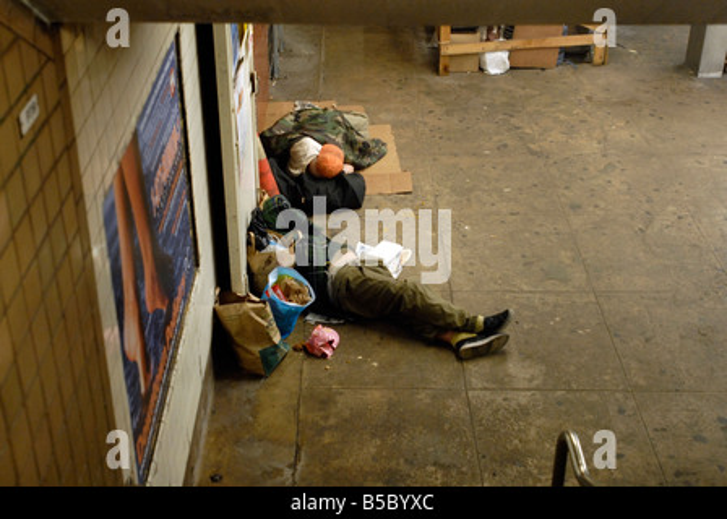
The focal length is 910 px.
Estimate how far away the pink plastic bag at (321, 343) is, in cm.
569.1
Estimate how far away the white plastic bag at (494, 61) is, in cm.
1015.6
